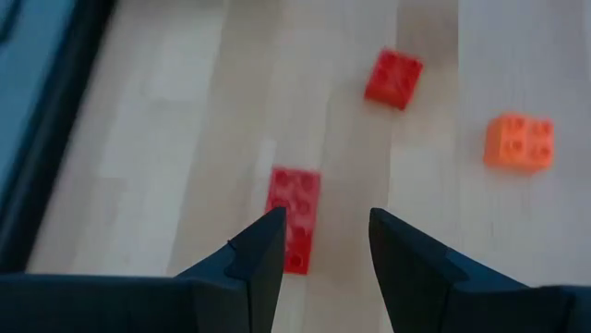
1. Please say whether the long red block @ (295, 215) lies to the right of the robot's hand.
no
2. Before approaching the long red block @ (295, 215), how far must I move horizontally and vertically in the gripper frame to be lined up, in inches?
left 0.5 inches, down 1.3 inches
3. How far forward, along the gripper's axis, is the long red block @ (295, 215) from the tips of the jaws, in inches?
around 2.6 inches
